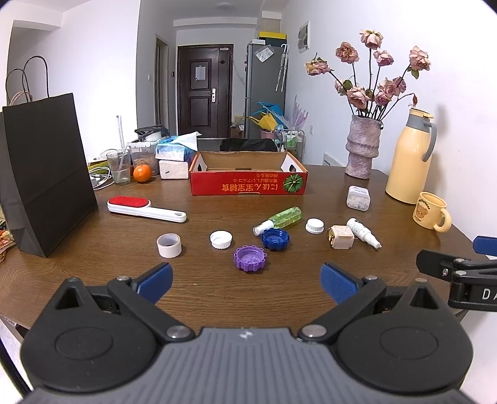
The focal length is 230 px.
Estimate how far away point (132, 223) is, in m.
0.508
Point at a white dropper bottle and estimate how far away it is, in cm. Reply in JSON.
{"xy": [361, 232], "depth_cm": 46.9}
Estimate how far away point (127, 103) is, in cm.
251.2
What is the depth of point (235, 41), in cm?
402.1
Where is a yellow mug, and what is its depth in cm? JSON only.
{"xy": [430, 211], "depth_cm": 50.2}
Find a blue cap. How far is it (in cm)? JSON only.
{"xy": [275, 239], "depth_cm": 45.6}
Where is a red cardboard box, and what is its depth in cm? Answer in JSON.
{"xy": [216, 173], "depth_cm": 62.5}
